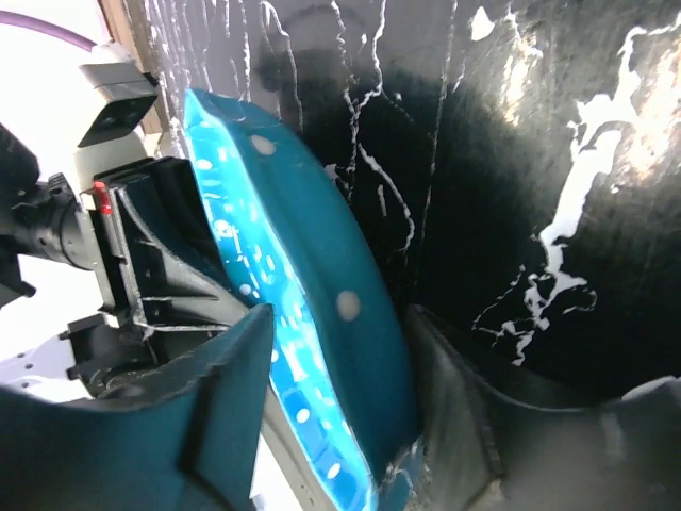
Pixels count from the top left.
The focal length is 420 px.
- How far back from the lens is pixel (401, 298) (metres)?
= 0.156
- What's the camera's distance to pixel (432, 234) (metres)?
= 0.131
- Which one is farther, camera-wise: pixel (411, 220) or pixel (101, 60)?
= pixel (101, 60)
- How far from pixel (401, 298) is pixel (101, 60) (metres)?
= 0.202
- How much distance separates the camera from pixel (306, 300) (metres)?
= 0.118
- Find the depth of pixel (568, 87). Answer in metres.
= 0.083
